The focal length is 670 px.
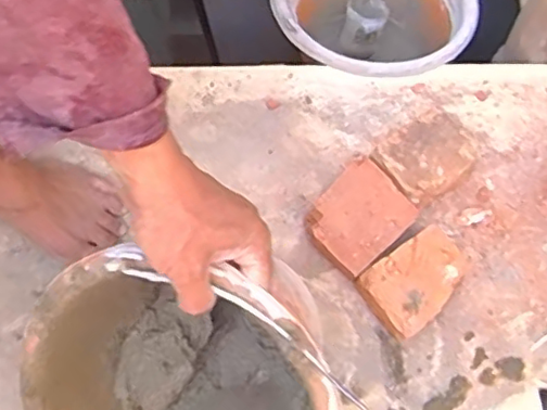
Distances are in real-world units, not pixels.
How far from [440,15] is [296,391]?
1.881 ft

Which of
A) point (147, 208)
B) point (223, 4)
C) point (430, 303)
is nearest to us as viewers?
point (147, 208)

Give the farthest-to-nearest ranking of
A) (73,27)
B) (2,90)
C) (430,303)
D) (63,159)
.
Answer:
1. (63,159)
2. (430,303)
3. (2,90)
4. (73,27)

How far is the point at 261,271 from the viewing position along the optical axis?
0.44 m

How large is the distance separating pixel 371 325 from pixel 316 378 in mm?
259

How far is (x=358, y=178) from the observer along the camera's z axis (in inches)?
27.09

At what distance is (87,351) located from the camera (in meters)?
0.55

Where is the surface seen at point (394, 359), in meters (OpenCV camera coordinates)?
(0.125, 0.159, 0.681)

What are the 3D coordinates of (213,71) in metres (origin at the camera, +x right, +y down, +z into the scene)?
(-0.071, -0.157, 0.785)

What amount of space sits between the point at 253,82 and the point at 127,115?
1.453 feet

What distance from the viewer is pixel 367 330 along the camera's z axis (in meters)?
0.69

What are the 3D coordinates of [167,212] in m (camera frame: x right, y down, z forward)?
(-0.063, 0.004, 0.400)

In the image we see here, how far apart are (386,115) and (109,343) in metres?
0.41

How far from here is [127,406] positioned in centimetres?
59.0

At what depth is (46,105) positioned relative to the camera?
350 mm

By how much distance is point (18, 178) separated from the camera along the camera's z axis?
2.215 feet

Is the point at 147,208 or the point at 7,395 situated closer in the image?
the point at 147,208

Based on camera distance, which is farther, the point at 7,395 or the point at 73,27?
the point at 7,395

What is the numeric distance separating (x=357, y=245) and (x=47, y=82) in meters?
0.40

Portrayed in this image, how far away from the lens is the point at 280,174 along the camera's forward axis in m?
0.75

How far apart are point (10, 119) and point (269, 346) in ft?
1.03

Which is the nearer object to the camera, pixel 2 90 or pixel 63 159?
pixel 2 90

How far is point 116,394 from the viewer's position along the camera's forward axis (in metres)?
0.58
